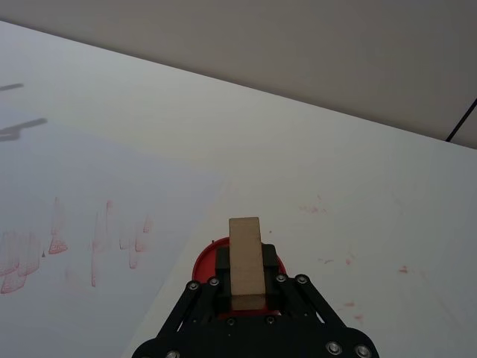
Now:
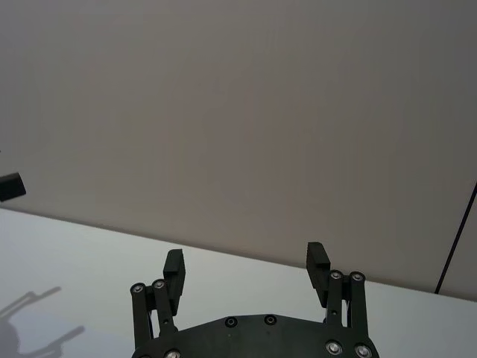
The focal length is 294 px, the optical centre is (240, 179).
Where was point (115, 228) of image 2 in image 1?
[92, 42]
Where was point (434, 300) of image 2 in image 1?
[443, 146]
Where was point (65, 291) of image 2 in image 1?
[28, 89]
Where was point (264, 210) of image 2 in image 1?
[268, 20]
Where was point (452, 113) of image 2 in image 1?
out of view
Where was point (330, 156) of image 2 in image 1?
out of view
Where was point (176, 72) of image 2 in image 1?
out of view
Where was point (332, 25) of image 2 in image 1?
out of view
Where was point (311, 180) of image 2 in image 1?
out of view
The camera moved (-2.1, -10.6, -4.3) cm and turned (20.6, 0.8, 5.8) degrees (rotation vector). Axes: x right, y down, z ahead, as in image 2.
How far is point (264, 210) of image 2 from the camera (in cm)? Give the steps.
Match in image 1: (268, 20)
Lens distortion: small
Without the rotation = (268, 20) rotated by (-20.6, -0.8, -5.8) degrees = (252, 137)
Shift in y = 137 - 210 = -73 px
Pixels from centre = 137 - 179 = -42 px
Depth = (focal length * move down - pixels from centre * move ahead) / shift = (294 * (-10.6) - (-42) * (-4.3)) / (-73) = (-3116.4 - 180.6) / (-73) = -3297 / (-73) = 45.2 cm
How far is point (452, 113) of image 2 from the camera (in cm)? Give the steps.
Match in image 1: out of view, so can't triangulate
Depth by eye ≈ 33.3 cm
